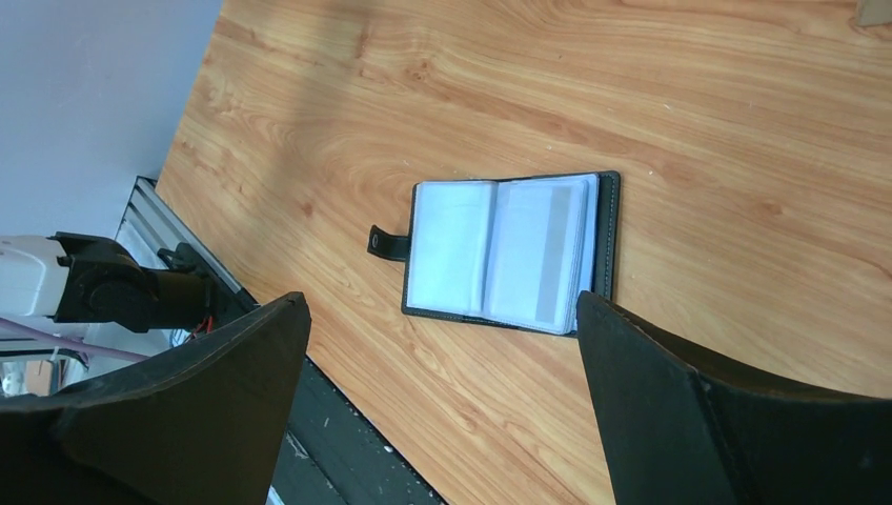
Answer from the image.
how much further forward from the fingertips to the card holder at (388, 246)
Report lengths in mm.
149 mm
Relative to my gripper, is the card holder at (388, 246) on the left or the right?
left
